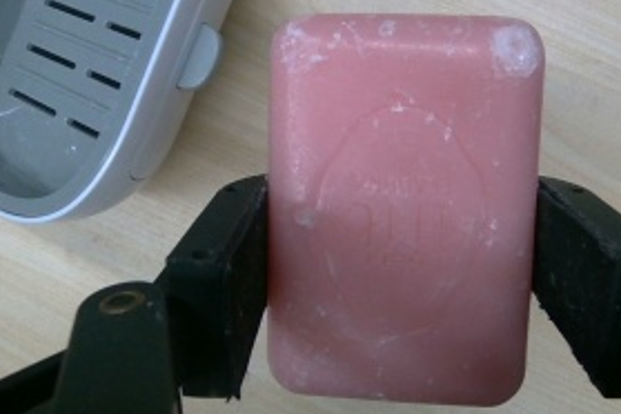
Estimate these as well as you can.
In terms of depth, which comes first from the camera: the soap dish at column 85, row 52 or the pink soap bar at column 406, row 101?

the pink soap bar

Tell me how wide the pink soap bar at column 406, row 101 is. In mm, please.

48 mm

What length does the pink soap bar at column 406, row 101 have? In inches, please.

2.7 in

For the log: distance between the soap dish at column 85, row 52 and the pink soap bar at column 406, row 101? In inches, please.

4.8 in

